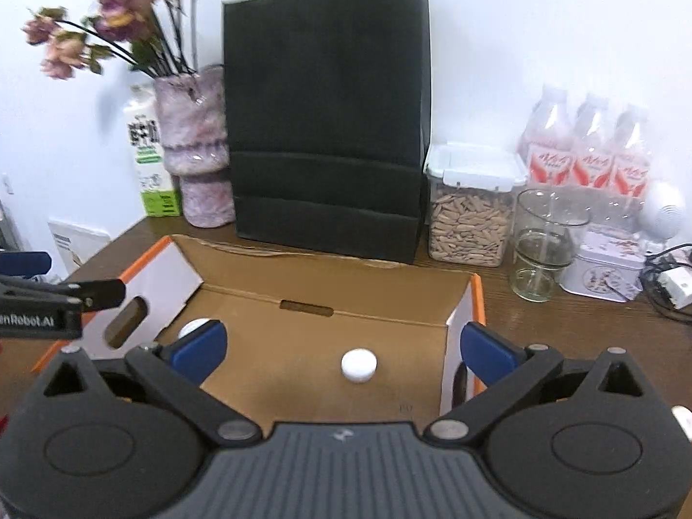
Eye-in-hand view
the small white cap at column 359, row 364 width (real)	3.0 centimeters
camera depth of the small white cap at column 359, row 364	30.2 centimeters
